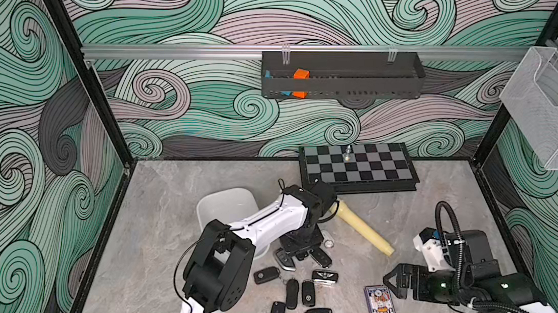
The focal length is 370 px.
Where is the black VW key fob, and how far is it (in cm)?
(271, 273), 95.9 cm
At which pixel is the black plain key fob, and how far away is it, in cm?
(292, 285), 93.6 cm
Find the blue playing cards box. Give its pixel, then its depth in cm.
(378, 297), 90.3 cm
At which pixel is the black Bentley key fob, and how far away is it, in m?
(319, 276), 0.952 m
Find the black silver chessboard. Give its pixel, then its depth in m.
(336, 168), 1.164 m
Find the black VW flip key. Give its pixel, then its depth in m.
(309, 291), 0.925 m
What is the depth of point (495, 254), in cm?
100.8
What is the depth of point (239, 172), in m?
1.206
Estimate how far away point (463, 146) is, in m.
1.248
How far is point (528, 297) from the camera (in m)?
0.530
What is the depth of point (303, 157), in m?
1.195
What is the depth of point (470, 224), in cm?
107.4
